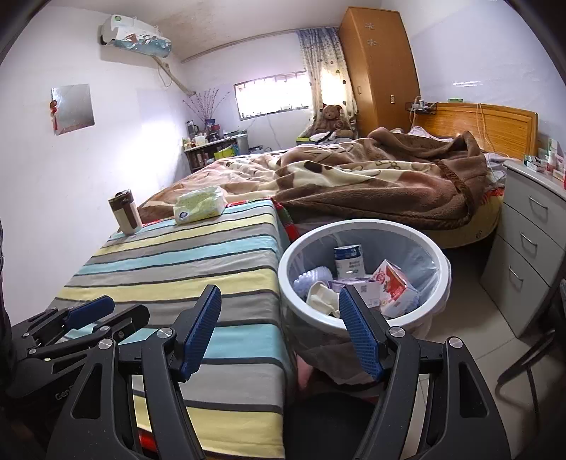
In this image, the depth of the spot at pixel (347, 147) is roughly 1.04 m.
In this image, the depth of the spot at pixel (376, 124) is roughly 1.73 m.
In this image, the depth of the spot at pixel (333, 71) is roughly 2.04 m.
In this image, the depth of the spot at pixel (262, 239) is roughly 0.40 m.
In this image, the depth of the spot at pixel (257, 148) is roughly 2.70 m.
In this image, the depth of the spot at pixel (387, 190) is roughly 0.57 m.
